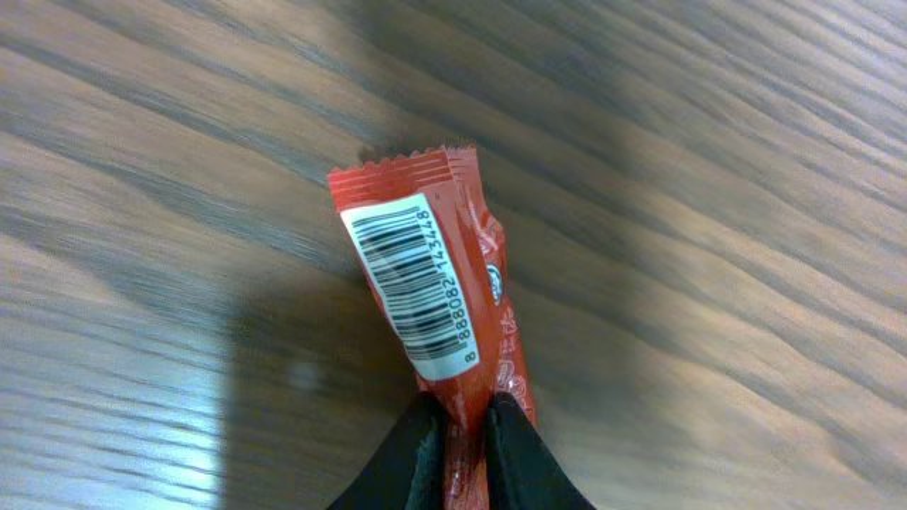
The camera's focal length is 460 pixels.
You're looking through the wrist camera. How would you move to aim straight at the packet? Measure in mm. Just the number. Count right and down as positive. [-4, -39]
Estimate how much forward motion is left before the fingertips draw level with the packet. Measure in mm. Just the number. 6
